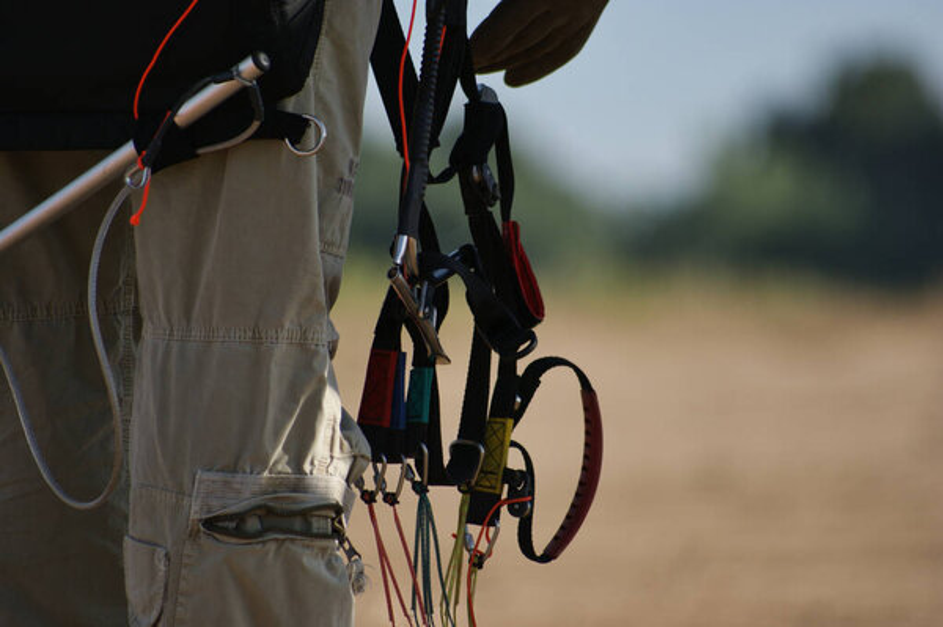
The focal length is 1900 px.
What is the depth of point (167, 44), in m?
1.303
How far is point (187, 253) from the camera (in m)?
1.311
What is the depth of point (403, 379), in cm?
140.7
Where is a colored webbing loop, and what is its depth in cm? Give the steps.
Position in the image: (585, 470)
Edge pixels: (555, 558), (566, 360)
Apparent size = √((566 − 555)² + (558 − 360)²) = 198 px
Real size ≈ 15.5 cm
Depth = focal length × real size / apparent size = 1900 × 15.5 / 198 = 148.7 cm
